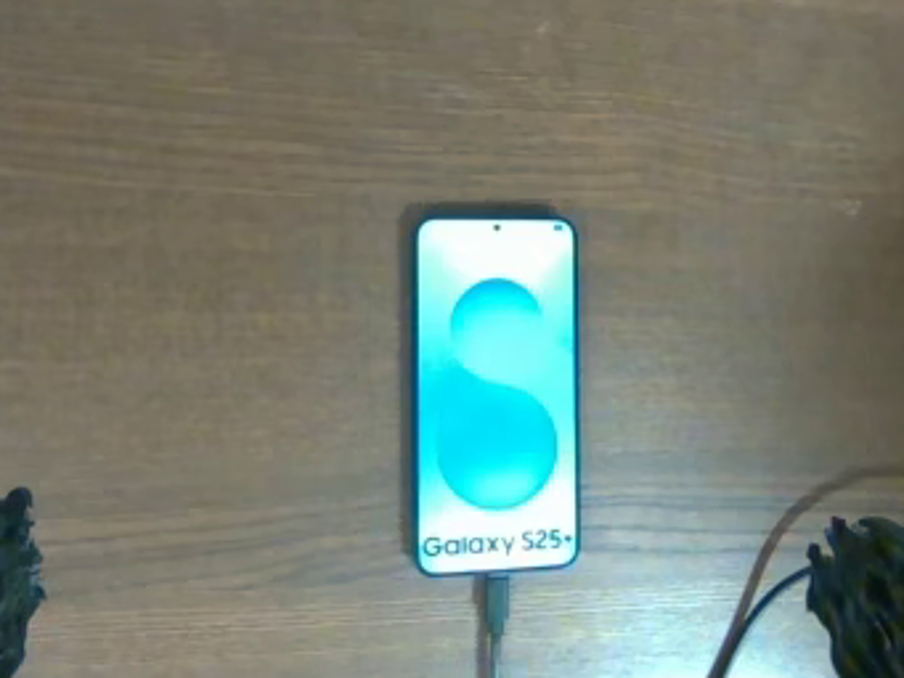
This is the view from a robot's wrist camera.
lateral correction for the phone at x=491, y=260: right
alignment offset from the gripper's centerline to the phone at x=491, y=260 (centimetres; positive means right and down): 2, 10
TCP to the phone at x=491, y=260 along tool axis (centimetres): 28
